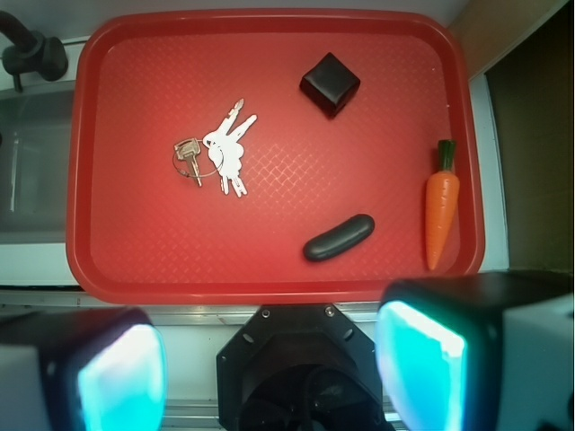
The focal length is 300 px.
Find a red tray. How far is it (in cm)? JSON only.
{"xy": [270, 270], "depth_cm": 29.8}
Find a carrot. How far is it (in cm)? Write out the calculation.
Pixel: (440, 209)
Edges: (437, 265), (446, 140)
Apparent size = sqrt((446 - 437)^2 + (265 - 140)^2) = 125 px
Real size: about 12.8 cm
Depth = focal length * real size / apparent size = 300 * 12.8 / 125 = 30.7 cm
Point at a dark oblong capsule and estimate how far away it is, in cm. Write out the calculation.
Pixel: (339, 237)
Edges: (305, 258), (373, 221)
Apparent size = sqrt((373 - 305)^2 + (258 - 221)^2) = 77 px
Real size: about 7.6 cm
Depth = focal length * real size / apparent size = 300 * 7.6 / 77 = 29.6 cm
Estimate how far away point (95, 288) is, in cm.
28.1
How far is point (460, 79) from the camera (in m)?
0.305
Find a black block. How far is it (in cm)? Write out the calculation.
Pixel: (330, 83)
Edges: (313, 67), (347, 102)
Apparent size = sqrt((347 - 313)^2 + (102 - 67)^2) = 49 px
Real size: about 4.9 cm
Depth = focal length * real size / apparent size = 300 * 4.9 / 49 = 30.0 cm
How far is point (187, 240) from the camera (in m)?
0.299
